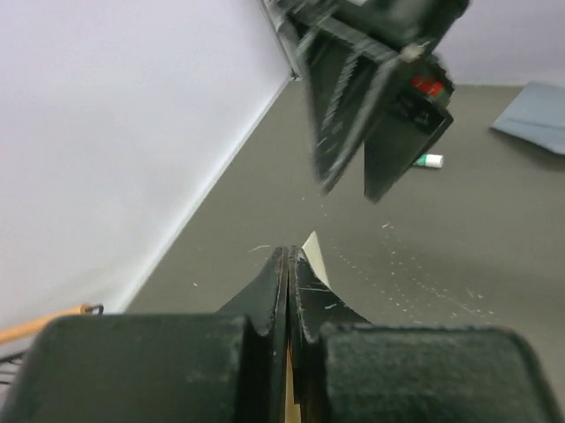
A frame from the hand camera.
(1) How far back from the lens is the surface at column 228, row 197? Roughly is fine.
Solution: 0.72 meters
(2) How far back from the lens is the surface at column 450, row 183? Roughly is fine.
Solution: 0.53 meters
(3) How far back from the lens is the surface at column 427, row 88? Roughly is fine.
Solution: 0.22 meters
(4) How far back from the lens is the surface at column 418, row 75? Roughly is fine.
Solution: 0.20 meters
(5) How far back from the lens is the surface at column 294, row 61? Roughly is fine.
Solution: 0.89 meters
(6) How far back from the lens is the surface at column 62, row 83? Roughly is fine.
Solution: 0.53 meters
